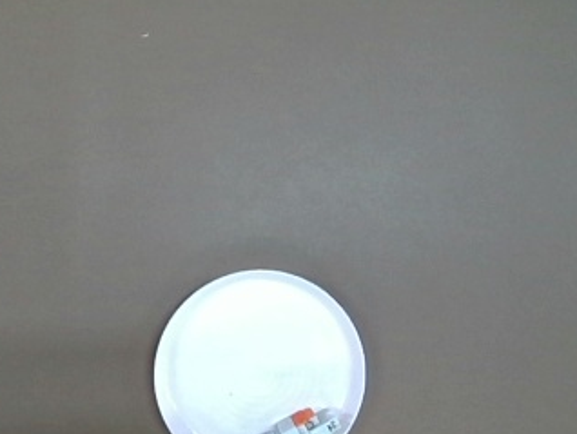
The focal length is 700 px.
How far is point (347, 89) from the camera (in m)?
0.614
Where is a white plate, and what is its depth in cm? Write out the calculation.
Pixel: (260, 347)
Edge pixels: (155, 374), (365, 374)
Size in the image = 365 - 155 = 210 px
Real size ~ 18.5 cm
Depth = focal length * real size / size in the image = 700 * 18.5 / 210 = 61.7 cm
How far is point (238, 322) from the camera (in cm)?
62.3
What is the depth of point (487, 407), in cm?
63.5
